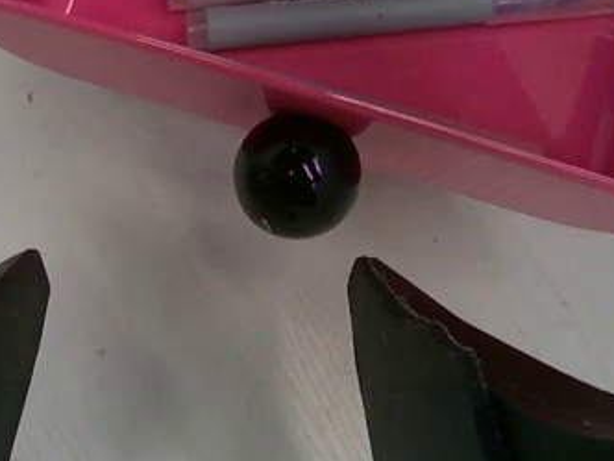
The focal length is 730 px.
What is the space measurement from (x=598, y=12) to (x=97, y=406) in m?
0.190

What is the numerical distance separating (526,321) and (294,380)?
8.2 cm

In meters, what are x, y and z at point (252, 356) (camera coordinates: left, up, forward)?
(0.019, -0.042, 0.244)

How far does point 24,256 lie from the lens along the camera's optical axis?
0.137 m

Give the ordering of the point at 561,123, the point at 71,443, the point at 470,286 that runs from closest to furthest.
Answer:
the point at 561,123, the point at 71,443, the point at 470,286

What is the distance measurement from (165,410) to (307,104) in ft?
0.407

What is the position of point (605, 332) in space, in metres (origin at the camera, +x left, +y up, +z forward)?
(-0.102, -0.035, 0.262)

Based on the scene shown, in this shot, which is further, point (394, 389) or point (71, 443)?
point (71, 443)

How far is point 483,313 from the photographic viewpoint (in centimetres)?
25.7

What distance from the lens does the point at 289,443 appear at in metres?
0.240

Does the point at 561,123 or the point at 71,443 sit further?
the point at 71,443

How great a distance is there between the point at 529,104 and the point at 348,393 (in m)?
0.110

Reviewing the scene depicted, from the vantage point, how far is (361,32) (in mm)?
191

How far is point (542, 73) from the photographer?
19.7 cm

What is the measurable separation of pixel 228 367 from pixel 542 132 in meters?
0.122

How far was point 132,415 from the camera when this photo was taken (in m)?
0.235

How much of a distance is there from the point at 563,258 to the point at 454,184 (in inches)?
3.60

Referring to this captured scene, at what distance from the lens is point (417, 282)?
0.256m

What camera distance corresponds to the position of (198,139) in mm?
256

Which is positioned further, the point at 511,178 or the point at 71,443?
the point at 71,443

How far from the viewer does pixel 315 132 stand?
16.6cm

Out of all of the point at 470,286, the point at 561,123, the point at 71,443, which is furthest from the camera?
the point at 470,286

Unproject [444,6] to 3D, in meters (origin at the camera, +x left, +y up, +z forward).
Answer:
(-0.036, 0.059, 0.191)
